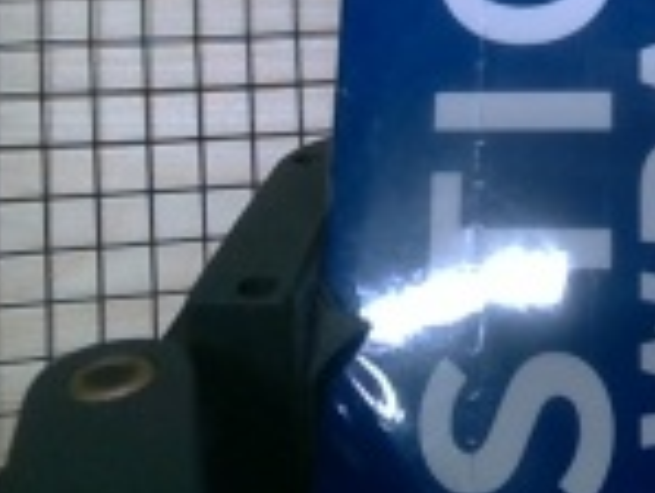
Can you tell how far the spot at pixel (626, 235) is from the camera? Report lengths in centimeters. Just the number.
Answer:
7.1
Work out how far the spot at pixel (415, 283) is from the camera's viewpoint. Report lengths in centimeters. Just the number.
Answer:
7.5
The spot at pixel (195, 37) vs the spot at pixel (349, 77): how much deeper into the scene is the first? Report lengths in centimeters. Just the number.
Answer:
17.7
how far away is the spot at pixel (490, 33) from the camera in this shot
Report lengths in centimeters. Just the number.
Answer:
7.5
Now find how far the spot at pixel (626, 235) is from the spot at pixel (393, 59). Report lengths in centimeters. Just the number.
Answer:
2.3
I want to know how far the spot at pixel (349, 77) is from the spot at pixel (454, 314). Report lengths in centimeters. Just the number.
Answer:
2.1
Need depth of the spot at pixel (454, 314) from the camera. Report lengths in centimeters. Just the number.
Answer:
7.4
